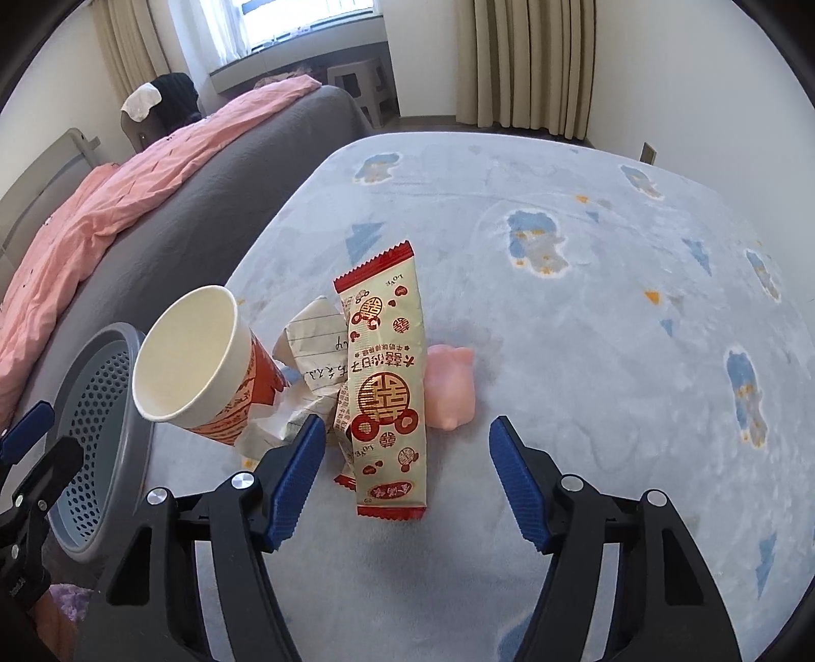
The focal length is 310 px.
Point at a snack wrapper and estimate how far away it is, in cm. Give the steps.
Pixel: (380, 297)
Edges: (348, 386), (422, 379)
Apparent size = sqrt((422 - 348)^2 + (386 - 379)^2) = 74 px
Actual size ≈ 3.1 cm
Distance = focal length * actual size / apparent size = 310 * 3.1 / 74 = 13.0 cm
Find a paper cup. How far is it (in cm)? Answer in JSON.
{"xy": [202, 368], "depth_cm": 14.1}
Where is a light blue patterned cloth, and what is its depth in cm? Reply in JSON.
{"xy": [635, 332], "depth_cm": 17.7}
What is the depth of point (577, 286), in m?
0.204
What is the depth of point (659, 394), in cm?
15.1
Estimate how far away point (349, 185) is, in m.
0.318
